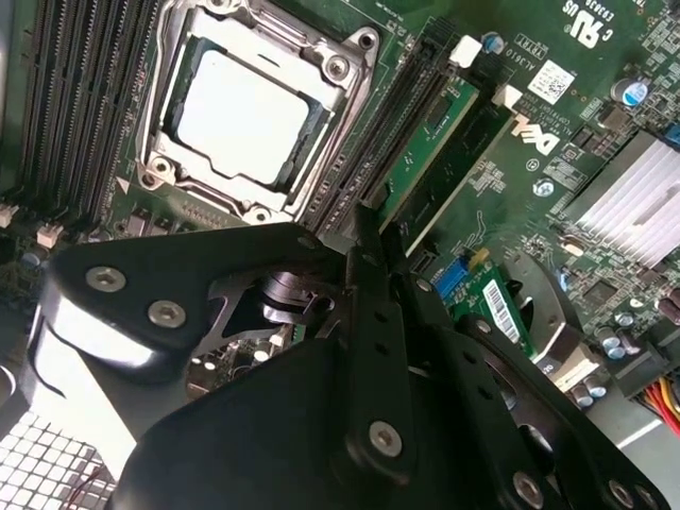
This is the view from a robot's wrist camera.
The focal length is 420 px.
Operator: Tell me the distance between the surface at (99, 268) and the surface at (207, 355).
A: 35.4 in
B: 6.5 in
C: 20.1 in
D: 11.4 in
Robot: B: 6.5 in
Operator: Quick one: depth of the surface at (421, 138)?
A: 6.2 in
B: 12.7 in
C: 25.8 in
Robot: A: 6.2 in
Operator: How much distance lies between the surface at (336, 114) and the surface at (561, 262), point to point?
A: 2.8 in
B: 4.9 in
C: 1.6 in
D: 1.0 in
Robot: B: 4.9 in
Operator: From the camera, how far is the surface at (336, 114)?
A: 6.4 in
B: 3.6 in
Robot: A: 6.4 in
